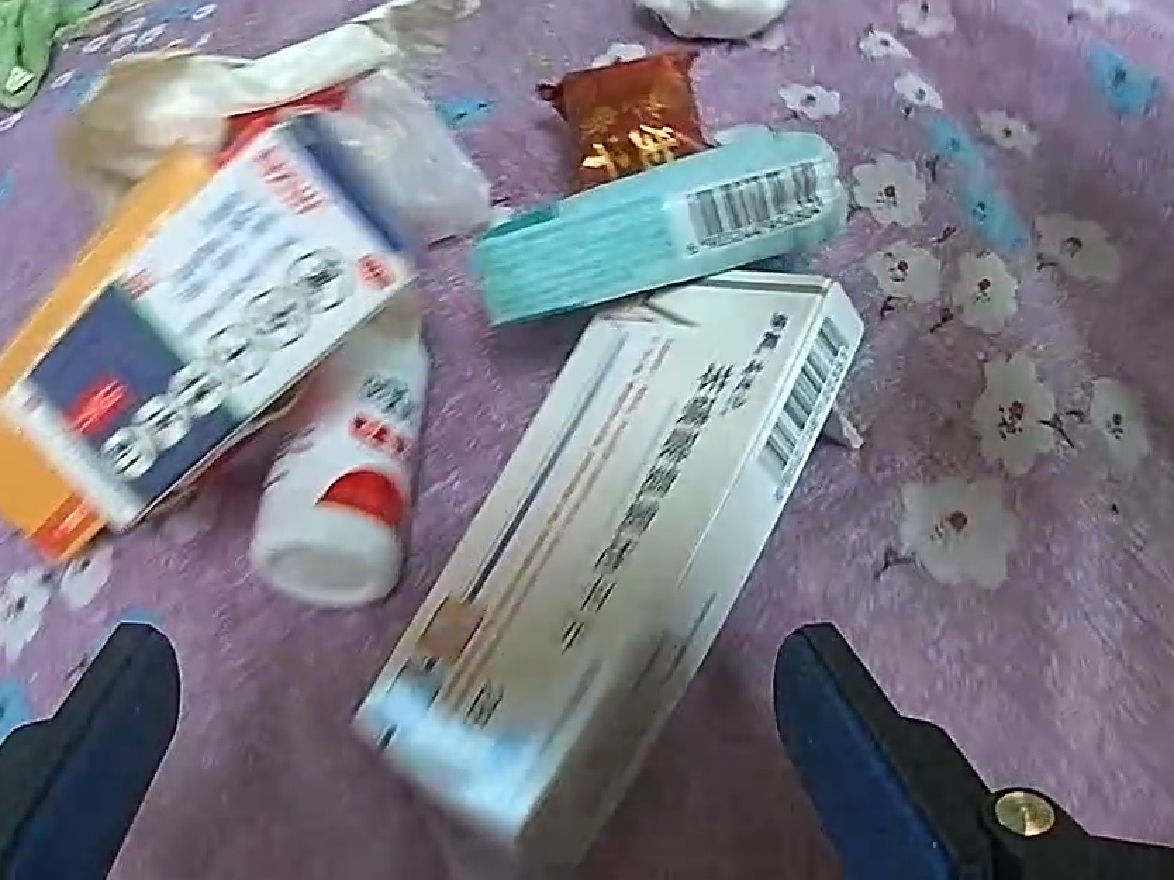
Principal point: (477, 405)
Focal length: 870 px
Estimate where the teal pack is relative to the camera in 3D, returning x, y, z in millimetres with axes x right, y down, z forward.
(35, -33, 158)
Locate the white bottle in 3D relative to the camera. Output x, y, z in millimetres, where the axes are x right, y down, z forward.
(-26, 17, 164)
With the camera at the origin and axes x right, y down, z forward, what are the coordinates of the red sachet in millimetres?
(39, -70, 210)
